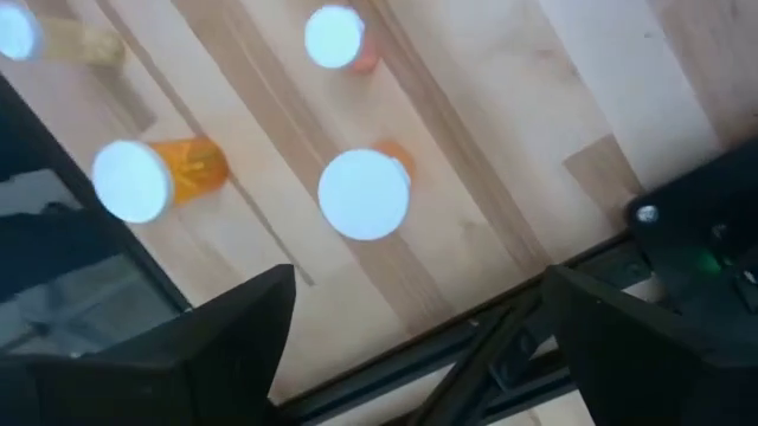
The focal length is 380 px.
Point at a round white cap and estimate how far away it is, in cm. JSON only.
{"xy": [335, 25], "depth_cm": 16.7}
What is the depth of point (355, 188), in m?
0.182
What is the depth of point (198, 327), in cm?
6.8
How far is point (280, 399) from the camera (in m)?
0.318
